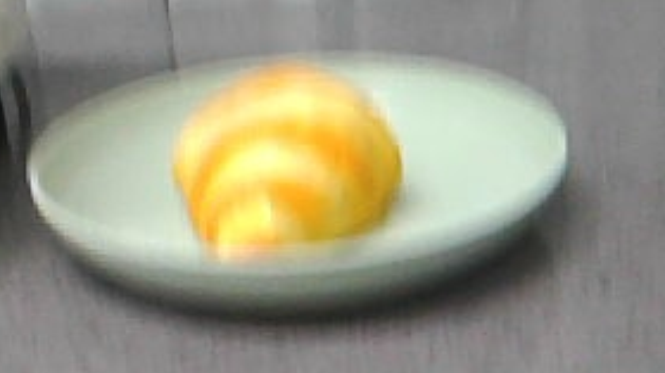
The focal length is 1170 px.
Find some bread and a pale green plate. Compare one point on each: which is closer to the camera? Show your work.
Bread: at (288, 157), depth ≈ 38.9 cm
Pale green plate: at (483, 143), depth ≈ 46.7 cm
Comparison: 38.9 < 46.7
Answer: bread
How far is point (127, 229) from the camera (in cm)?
42.9
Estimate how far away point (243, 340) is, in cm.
36.2
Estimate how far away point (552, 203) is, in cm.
44.2
